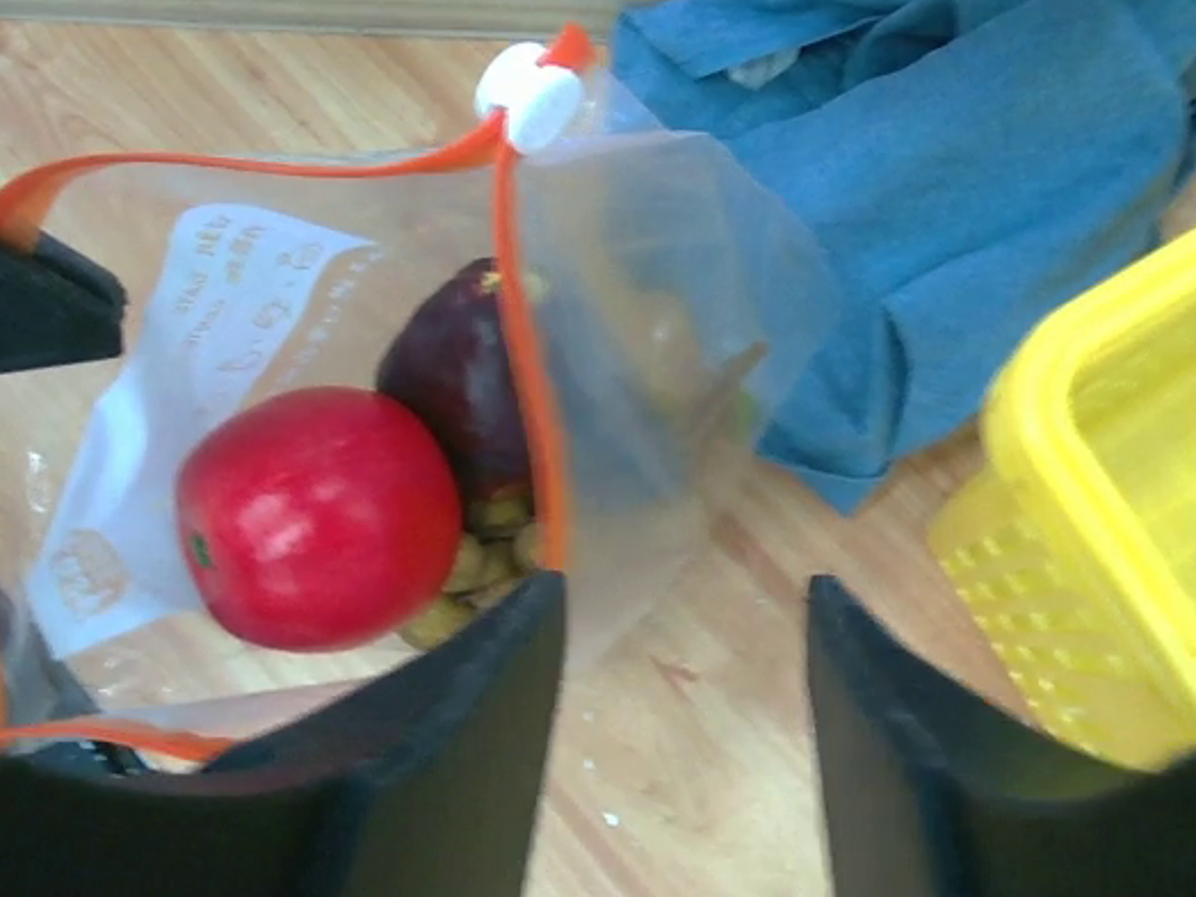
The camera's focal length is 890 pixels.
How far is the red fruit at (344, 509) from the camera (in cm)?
24.2
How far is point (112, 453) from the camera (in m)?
0.225
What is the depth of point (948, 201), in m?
0.377
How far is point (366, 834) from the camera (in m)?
0.067
